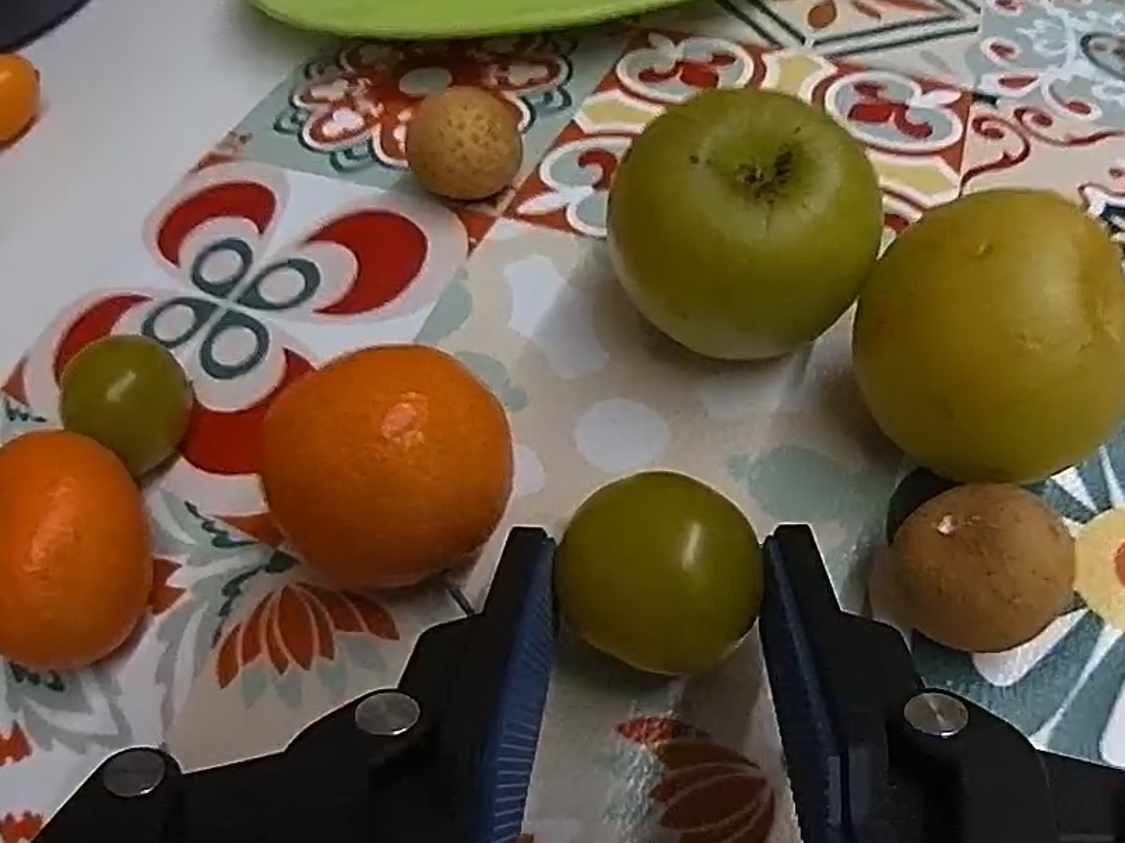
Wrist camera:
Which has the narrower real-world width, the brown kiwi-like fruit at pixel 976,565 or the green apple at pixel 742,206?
The brown kiwi-like fruit.
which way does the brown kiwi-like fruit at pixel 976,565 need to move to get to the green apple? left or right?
Left.
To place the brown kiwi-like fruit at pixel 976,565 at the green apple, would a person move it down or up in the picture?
Up.
